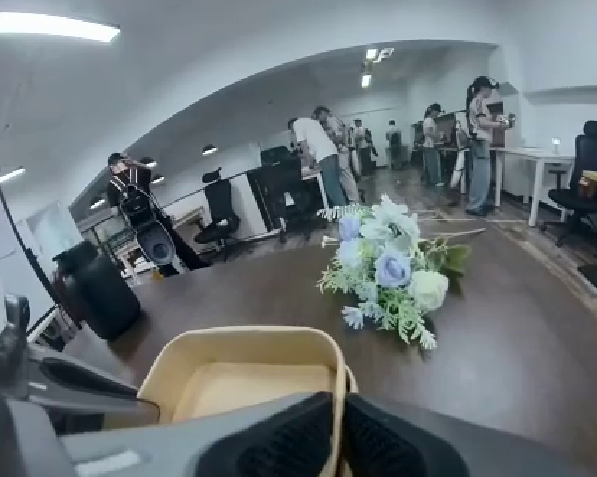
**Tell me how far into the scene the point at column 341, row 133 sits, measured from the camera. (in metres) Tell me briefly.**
Maybe 2.95 m.

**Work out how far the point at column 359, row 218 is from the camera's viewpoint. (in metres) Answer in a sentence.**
It's about 0.31 m away.

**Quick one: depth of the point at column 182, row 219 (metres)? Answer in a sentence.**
Its depth is about 2.85 m.

